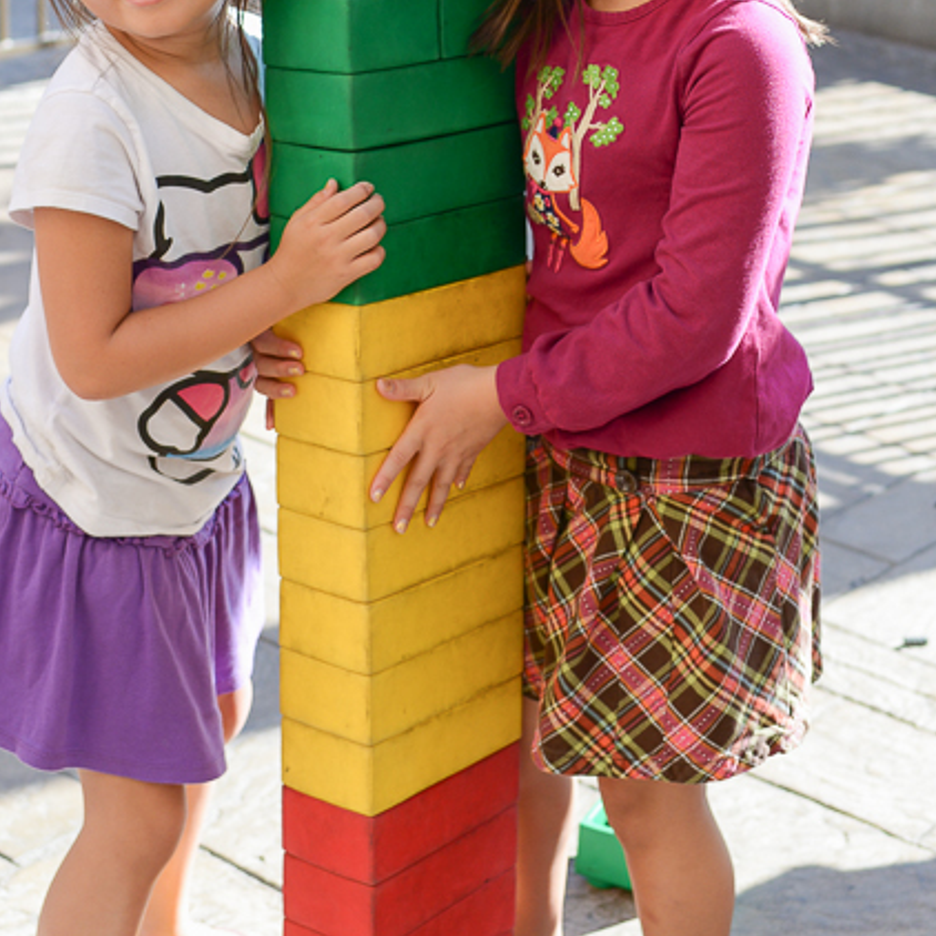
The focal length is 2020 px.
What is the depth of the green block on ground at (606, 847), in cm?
279.3
